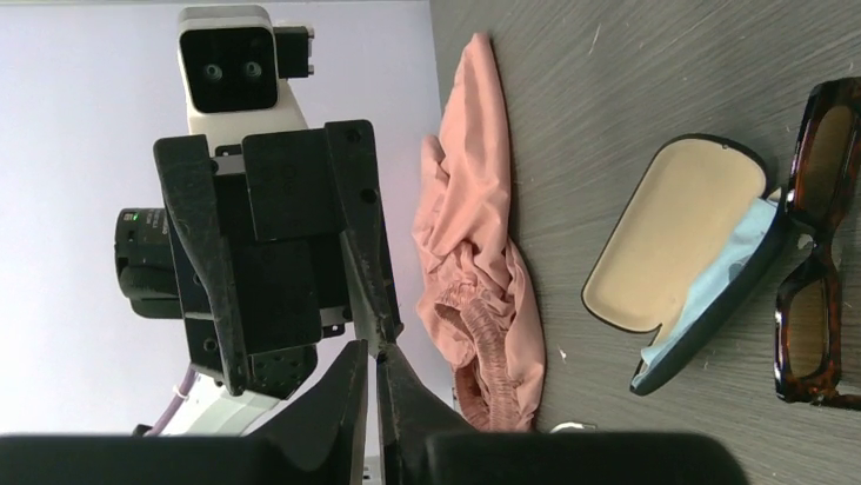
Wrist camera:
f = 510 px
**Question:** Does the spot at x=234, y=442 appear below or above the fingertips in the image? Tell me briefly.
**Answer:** In the image, the spot at x=234, y=442 is below the fingertips.

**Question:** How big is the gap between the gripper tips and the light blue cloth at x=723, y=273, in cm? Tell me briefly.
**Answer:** 22.8 centimeters away.

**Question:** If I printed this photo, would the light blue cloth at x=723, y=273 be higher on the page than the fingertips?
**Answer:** Yes.

